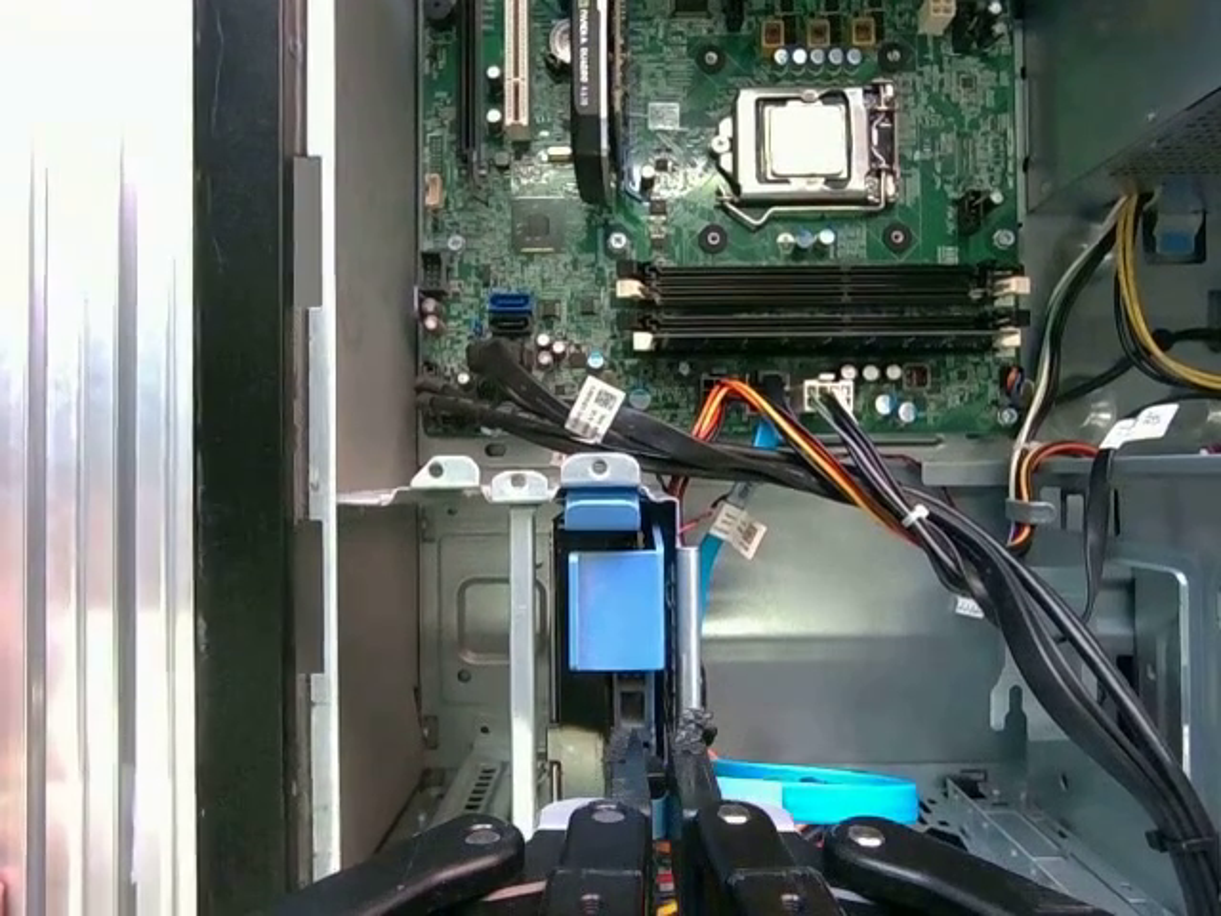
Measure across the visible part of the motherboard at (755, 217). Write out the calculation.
Physical size ≈ 24.5 cm
Endpoints: (420, 217), (1017, 217)
Size in pixels = 1017 − 420 = 597 px
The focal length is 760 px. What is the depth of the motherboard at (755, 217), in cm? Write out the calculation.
Distance from the camera = focal length × physical size / size in pixels = 760 × 24.5 / 597 = 31.2 cm
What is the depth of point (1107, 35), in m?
0.265
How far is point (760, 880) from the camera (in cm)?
9.1
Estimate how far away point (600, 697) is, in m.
0.171
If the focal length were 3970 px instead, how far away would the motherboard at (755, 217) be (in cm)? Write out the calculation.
Distance from the camera = focal length × physical size / size in pixels = 3970 × 24.5 / 597 = 162.9 cm
